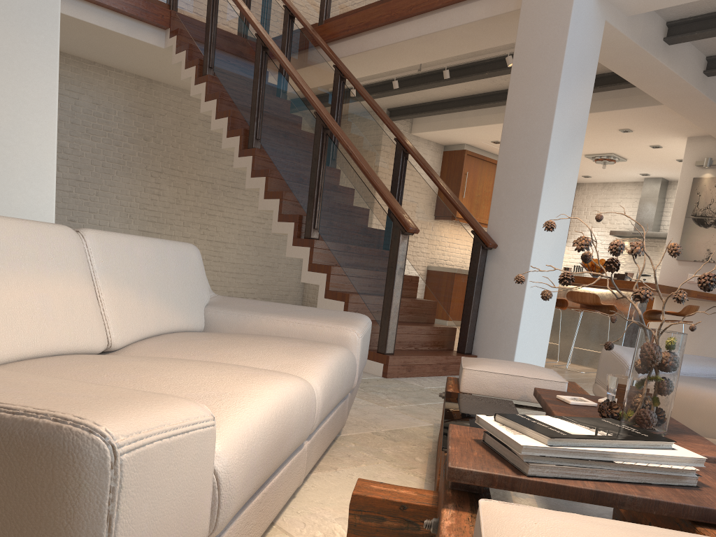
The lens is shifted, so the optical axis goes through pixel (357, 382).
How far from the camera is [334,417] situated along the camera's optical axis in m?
2.33

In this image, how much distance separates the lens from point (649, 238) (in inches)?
415

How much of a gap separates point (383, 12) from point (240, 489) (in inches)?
235

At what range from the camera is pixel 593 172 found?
34.1 feet

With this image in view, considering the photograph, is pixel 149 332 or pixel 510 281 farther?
pixel 510 281

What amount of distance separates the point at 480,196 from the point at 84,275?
8.95 meters

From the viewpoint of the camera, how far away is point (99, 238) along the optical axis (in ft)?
6.38

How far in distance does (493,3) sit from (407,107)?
3673 millimetres

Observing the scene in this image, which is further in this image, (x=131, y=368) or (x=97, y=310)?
(x=97, y=310)

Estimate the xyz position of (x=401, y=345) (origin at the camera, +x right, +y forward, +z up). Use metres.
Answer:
(0.33, 4.68, 0.28)

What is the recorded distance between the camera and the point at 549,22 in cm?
435

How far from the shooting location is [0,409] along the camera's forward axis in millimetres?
713

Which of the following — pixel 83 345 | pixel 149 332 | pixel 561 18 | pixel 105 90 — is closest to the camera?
pixel 83 345

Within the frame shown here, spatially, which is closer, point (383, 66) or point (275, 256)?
point (383, 66)

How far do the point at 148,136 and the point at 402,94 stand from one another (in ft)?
11.3

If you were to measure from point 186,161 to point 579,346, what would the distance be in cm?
589

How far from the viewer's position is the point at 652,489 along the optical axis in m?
1.15

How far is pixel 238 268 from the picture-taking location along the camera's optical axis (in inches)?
374

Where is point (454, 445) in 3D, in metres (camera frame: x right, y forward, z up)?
(0.20, 1.29, -0.13)

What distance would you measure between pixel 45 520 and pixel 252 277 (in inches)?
365

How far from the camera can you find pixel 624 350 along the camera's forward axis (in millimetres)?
2799

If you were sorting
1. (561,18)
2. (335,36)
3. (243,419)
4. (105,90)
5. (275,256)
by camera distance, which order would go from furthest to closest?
(275,256) > (105,90) > (335,36) > (561,18) > (243,419)

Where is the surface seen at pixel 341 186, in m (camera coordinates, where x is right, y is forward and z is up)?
(-0.13, 4.66, 1.50)
